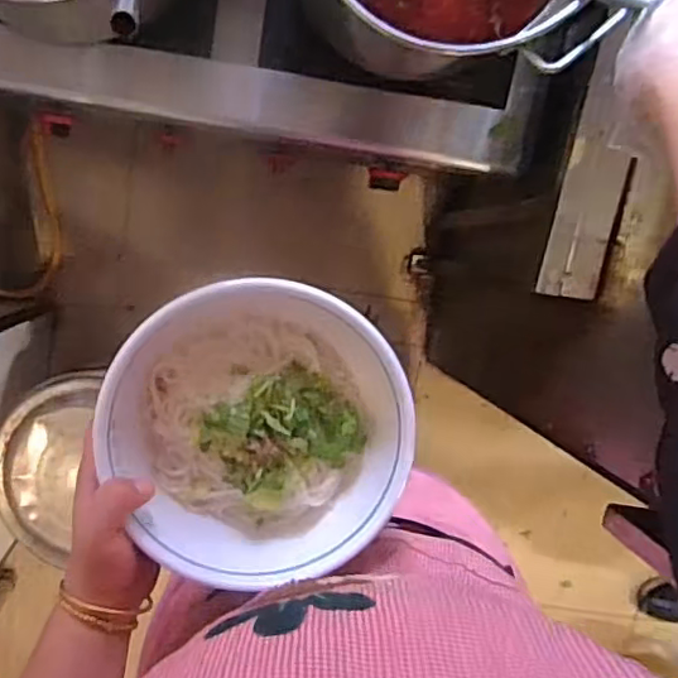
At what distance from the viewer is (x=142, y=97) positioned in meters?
1.000

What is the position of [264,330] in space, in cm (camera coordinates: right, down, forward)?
(-5.0, -0.4, 46.7)

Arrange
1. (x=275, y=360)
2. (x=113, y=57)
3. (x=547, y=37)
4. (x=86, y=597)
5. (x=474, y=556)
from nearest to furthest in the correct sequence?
(x=86, y=597)
(x=275, y=360)
(x=474, y=556)
(x=547, y=37)
(x=113, y=57)

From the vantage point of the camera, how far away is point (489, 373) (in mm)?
1091

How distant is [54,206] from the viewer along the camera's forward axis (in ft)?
3.980

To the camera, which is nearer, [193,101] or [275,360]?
[275,360]

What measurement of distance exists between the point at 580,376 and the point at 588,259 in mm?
130

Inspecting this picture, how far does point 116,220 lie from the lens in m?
1.243

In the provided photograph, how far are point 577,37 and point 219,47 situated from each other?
38.6cm

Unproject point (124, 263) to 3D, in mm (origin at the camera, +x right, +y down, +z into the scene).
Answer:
(-386, -132, 1274)

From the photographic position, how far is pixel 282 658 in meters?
0.291

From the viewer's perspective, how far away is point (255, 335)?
46.3 cm

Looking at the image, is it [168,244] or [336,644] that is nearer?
[336,644]

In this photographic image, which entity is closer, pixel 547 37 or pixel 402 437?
pixel 402 437

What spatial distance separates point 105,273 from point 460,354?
62.9 centimetres

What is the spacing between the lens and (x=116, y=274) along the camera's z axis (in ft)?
4.186

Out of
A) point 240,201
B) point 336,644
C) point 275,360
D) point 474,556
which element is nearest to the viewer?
point 336,644

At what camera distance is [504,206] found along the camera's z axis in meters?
1.005

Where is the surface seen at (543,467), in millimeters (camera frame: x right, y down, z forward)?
(406, 267, 1497)

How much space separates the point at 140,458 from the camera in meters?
0.443

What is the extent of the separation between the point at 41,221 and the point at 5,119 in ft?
0.573

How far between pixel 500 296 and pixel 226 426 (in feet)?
2.107

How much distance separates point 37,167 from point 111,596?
99.9 cm
